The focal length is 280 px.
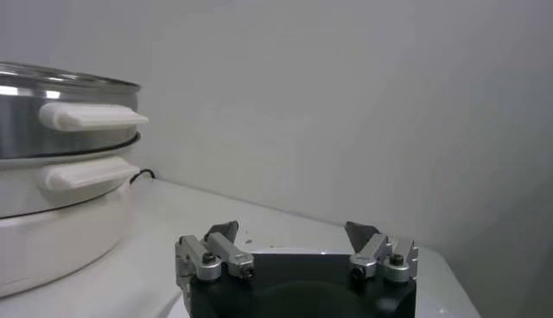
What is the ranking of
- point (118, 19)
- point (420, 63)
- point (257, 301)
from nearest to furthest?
point (257, 301) < point (420, 63) < point (118, 19)

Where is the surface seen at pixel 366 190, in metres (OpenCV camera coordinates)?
(0.171, 0.060, 0.556)

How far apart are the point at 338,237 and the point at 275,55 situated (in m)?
0.368

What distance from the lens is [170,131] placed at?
0.637m

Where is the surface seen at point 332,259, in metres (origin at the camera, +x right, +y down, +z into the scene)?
(0.031, 0.058, 0.164)

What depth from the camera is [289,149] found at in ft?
1.891

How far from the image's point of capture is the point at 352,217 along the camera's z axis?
572 mm

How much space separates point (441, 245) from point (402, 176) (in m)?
0.159

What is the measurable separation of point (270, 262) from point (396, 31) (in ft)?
1.579

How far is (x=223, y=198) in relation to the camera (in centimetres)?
61.6

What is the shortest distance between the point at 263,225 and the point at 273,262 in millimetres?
368

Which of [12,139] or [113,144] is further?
[113,144]

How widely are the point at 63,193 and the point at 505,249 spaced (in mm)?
695

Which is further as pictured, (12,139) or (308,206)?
(308,206)

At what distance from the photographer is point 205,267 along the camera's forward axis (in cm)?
14.0

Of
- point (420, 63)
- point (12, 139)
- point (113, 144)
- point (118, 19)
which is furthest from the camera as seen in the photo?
point (118, 19)

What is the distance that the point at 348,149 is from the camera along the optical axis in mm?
548

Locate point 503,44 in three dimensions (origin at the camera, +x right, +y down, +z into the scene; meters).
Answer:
(0.366, -0.189, 0.459)

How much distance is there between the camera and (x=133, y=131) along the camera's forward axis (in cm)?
37.3

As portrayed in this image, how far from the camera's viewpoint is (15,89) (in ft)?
0.768

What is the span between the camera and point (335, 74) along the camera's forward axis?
0.528 metres

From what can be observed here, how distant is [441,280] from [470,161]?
215mm

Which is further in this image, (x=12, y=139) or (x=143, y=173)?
(x=143, y=173)
